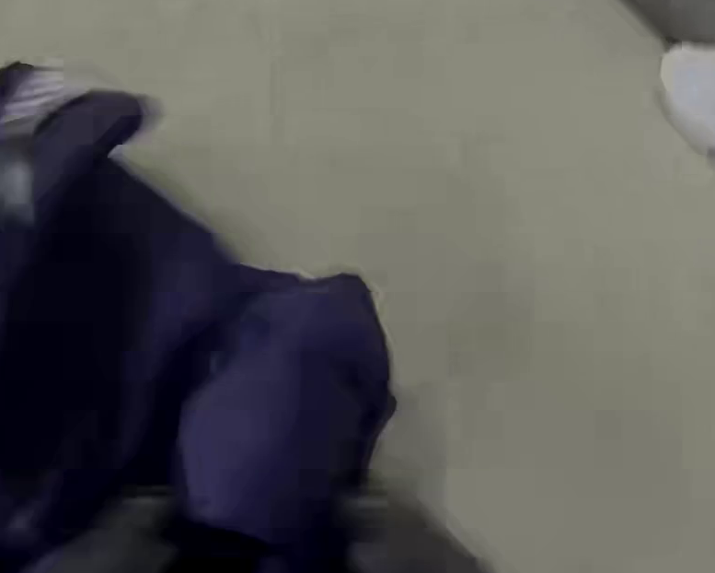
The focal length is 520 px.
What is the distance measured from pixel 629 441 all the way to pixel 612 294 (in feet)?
0.18

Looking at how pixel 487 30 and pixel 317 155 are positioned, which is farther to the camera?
pixel 487 30

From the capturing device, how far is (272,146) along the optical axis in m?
0.20

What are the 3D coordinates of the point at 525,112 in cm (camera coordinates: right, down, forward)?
(8.1, -7.8, 22.9)

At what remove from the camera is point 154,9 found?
25.3cm

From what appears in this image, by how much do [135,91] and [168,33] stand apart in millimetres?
51

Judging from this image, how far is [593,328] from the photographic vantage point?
0.566 feet

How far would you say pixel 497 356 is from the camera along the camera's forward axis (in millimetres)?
165

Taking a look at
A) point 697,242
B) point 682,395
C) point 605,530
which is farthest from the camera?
point 697,242

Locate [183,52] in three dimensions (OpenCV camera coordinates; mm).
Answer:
(-84, -116, 232)

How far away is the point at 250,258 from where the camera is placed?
6.84 inches

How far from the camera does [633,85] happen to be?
25.4 centimetres

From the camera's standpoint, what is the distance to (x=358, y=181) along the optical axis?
0.644 feet

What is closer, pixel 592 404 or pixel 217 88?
pixel 592 404

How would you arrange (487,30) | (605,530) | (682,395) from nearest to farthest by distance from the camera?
(605,530), (682,395), (487,30)

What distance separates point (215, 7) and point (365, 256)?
183mm

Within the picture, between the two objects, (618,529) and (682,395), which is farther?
(682,395)

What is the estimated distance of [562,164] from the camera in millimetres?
213

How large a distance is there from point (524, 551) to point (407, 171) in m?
0.14

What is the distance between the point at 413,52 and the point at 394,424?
184 millimetres

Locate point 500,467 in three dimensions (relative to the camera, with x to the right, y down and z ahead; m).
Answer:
(0.043, 0.053, 0.146)

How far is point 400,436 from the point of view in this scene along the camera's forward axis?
149mm

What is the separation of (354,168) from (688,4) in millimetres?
292
